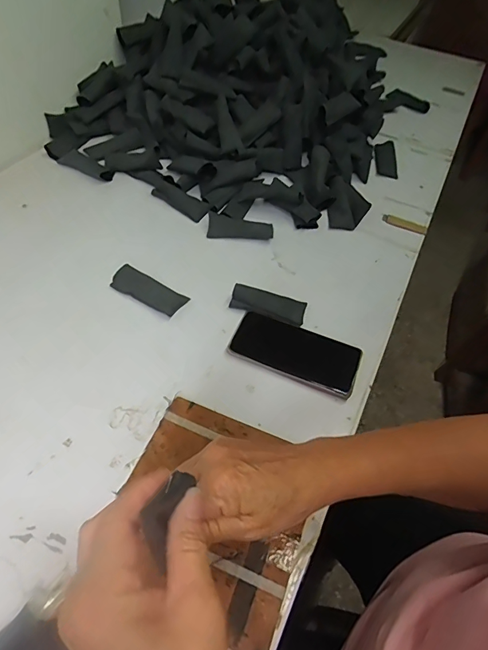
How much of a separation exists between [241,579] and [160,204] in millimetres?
555

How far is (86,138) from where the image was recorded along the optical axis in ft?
2.591

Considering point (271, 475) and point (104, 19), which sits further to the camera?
point (104, 19)

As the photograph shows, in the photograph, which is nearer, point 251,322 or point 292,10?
point 251,322

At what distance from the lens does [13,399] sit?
45.9 centimetres

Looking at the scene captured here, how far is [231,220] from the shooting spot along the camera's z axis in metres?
0.655

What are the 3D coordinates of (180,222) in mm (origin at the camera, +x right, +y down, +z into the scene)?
(-104, -166, 665)

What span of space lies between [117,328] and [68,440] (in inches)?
5.89

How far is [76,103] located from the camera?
78.6 cm

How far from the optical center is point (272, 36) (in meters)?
0.743

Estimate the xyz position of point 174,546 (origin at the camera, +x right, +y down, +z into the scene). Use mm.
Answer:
(-33, 107, 195)

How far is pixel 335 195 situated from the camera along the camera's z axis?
70.6 centimetres

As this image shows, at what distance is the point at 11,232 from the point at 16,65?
0.286 meters

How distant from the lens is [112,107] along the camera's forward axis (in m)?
0.785

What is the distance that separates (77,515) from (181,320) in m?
0.256

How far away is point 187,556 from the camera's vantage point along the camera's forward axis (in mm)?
191

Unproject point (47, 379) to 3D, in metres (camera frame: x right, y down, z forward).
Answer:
(-0.231, 0.064, 0.478)

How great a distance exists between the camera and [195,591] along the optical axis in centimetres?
18.0

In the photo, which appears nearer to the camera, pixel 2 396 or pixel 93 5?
pixel 2 396

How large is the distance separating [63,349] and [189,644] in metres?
0.405

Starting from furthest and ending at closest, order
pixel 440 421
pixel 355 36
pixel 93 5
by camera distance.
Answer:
pixel 355 36 → pixel 93 5 → pixel 440 421

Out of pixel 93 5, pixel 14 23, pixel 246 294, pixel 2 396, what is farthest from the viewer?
pixel 93 5

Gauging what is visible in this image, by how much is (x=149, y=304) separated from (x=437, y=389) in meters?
1.173
